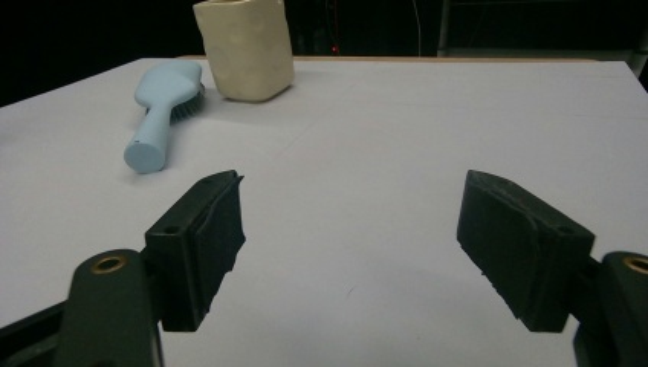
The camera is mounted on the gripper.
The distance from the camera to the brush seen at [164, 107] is 330 millimetres.
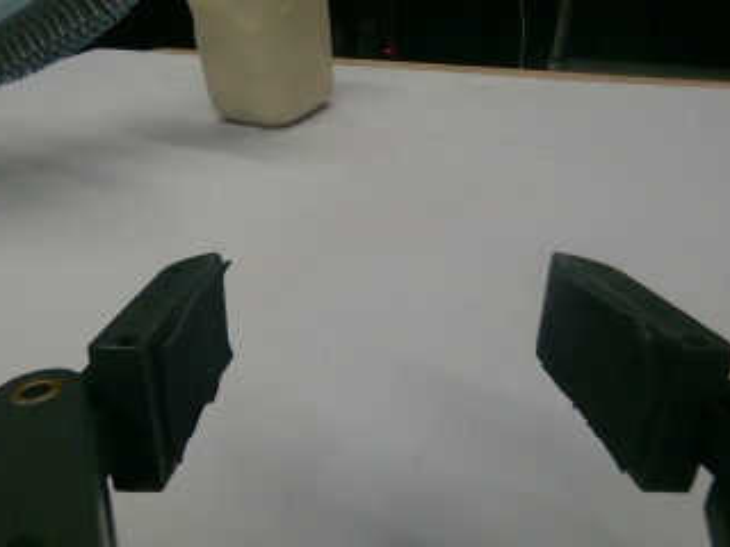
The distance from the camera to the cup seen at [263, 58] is 332 millimetres.
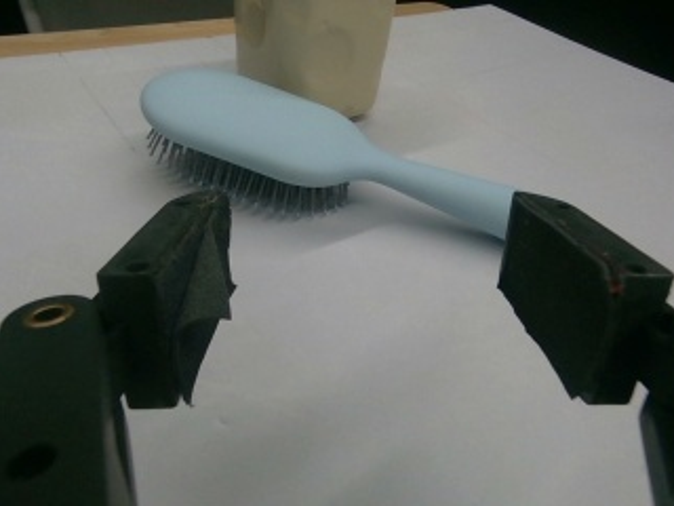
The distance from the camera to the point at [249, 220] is 234 millimetres.
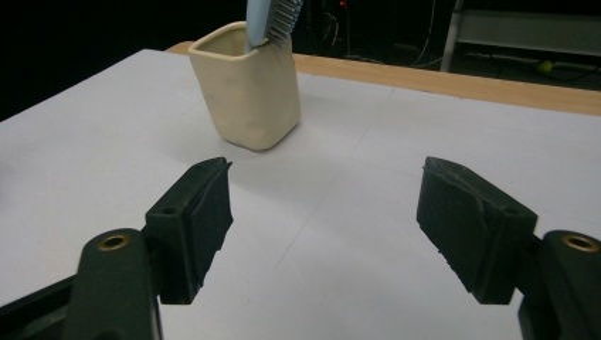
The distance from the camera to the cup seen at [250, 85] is 274 millimetres.
